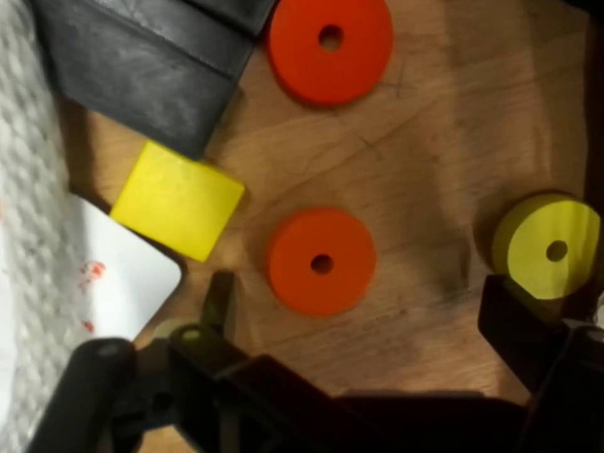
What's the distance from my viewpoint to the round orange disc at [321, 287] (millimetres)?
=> 151 millimetres
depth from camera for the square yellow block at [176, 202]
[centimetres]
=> 13.5 centimetres
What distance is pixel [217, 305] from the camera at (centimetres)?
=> 13.1 centimetres
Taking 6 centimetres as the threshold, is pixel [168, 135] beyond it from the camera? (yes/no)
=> yes
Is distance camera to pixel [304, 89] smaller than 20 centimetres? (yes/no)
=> yes
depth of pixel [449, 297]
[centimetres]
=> 17.1 centimetres
